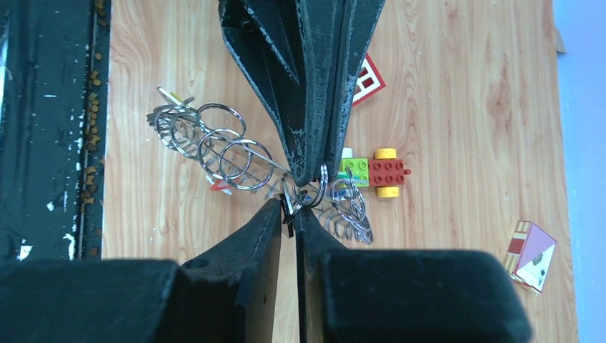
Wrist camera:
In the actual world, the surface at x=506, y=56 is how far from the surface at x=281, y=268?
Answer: around 50.2 cm
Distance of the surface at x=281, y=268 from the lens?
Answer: around 35.3 cm
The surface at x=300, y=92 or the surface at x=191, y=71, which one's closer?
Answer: the surface at x=300, y=92
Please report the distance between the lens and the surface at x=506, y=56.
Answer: around 51.0 cm
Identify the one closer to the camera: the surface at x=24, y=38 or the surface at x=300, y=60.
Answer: the surface at x=300, y=60
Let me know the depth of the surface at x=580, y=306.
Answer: around 51.7 cm
